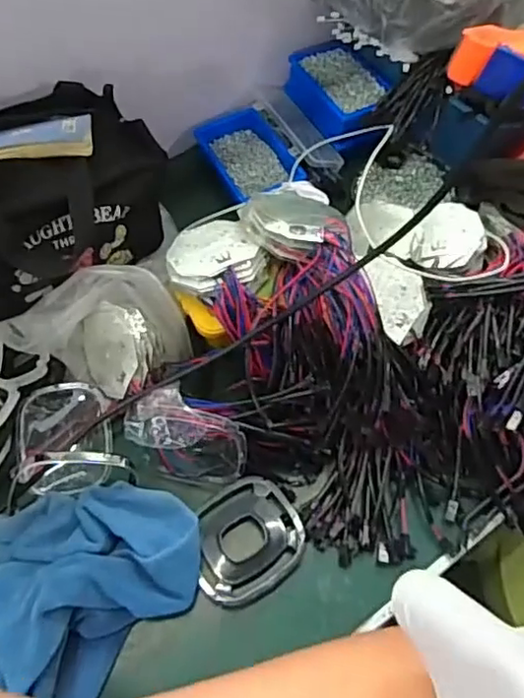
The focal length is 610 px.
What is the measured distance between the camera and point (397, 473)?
0.662 metres

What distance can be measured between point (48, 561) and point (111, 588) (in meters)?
0.064

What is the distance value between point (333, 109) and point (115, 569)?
595mm

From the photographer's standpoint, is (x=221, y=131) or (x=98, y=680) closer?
(x=98, y=680)

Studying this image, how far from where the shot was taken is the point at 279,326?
62.3 cm

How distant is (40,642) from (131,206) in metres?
0.402

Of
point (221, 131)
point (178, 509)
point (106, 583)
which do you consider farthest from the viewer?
point (221, 131)

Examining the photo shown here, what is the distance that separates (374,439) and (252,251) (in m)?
0.220

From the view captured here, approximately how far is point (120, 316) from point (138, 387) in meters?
0.074

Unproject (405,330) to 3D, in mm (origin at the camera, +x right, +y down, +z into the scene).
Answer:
(145, -25, 655)

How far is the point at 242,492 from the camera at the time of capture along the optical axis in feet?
2.154

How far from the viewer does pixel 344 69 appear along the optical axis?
0.819 m

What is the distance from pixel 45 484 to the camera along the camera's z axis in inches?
25.15

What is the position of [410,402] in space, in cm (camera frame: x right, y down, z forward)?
(14.3, 4.6, 63.9)

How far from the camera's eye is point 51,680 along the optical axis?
554 millimetres

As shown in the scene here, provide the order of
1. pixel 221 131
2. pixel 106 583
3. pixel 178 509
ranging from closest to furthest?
pixel 106 583 < pixel 178 509 < pixel 221 131

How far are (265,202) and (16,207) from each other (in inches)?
10.07

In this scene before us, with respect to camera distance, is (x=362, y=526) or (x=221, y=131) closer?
(x=362, y=526)

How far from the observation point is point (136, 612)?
58.5cm

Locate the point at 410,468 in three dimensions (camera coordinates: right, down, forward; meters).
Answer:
(0.145, 0.113, 0.666)

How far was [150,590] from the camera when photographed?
59.4cm

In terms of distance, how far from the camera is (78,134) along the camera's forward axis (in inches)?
21.33

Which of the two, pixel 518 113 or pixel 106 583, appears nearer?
pixel 106 583
